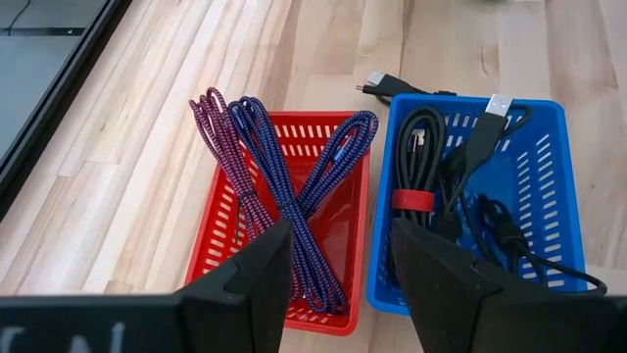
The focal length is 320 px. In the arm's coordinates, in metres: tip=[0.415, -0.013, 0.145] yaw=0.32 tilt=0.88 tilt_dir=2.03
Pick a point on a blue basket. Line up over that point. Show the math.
Blue basket: at (549, 211)
Spot straight below the gripper: (359, 287)
Error right in the picture: about 0.124 m
Error up in the picture: about 0.044 m
Picture right, in the arm's axes = (cos(yaw), sin(yaw)) = (cos(0.32), sin(0.32)) = (0.949, 0.315)
Picture up, in the arm's axes = (-sin(yaw), cos(yaw)) = (-0.315, 0.949)
Move = error right * picture right + error up * picture up = 0.124 * (0.949, 0.315) + 0.044 * (-0.315, 0.949) = (0.104, 0.081) m
New position = tip + move = (0.415, -0.013) + (0.104, 0.081) = (0.519, 0.068) m
Distance to move = sqrt(0.104^2 + 0.081^2) = 0.132 m
Lined up before moving (within 0.02 m)? 0.132 >= 0.02, so no
